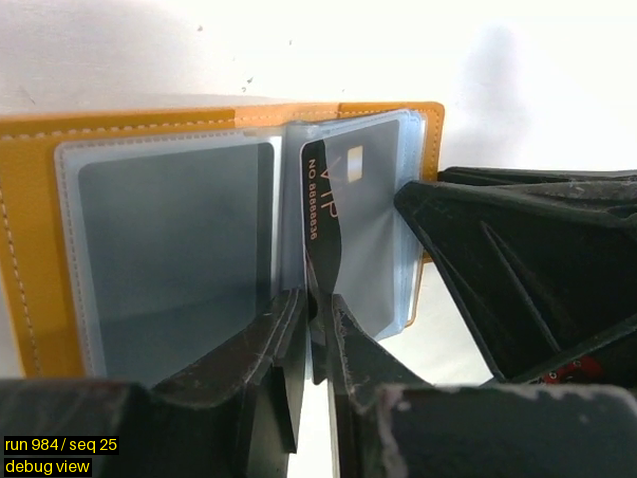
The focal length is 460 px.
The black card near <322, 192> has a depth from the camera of 15.4 centimeters.
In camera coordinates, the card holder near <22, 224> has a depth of 10.4 centimeters.
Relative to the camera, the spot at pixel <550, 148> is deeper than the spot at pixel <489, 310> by 10.8 centimeters.
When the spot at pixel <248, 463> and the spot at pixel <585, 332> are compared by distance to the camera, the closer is the spot at pixel <248, 463>.
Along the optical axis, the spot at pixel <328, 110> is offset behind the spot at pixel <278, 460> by 4.7 centimeters.
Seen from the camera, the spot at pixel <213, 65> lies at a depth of 12.2 centimeters.
